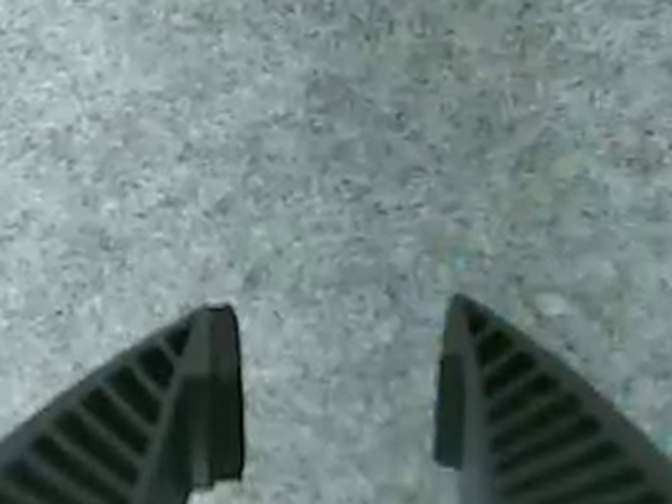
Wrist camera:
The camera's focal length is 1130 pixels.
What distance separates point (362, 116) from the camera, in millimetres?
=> Roughly 238 millimetres.
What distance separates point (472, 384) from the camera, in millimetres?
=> Roughly 118 millimetres.
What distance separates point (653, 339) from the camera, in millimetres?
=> Roughly 230 millimetres.
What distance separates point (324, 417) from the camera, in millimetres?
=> Roughly 232 millimetres.
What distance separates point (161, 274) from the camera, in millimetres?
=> Roughly 237 millimetres.
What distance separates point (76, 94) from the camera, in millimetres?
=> Roughly 243 millimetres.
